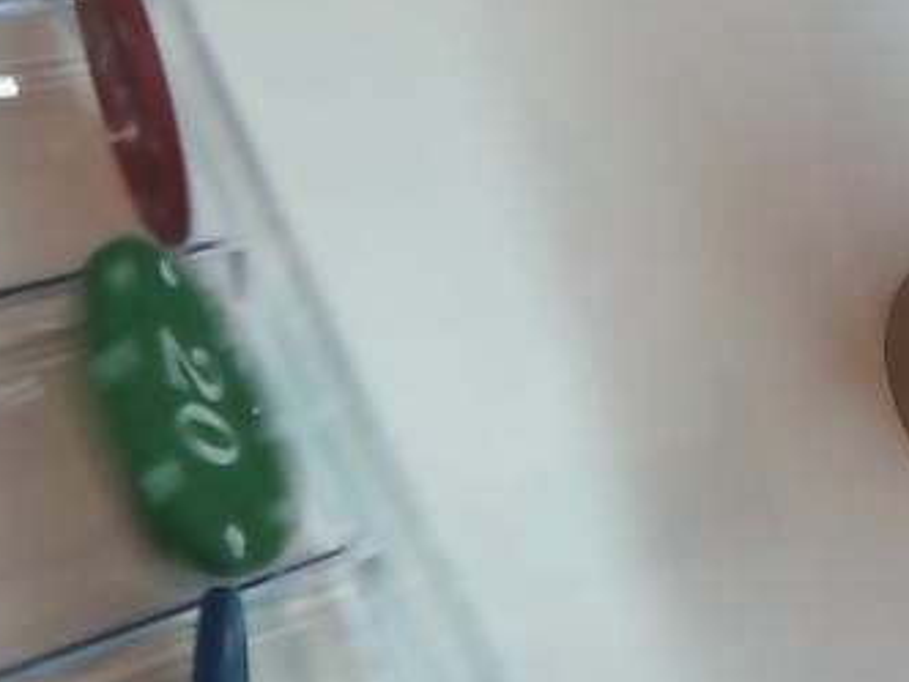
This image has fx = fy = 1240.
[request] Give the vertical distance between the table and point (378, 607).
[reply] 0.0 cm.
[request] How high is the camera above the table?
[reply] 14.4 cm.
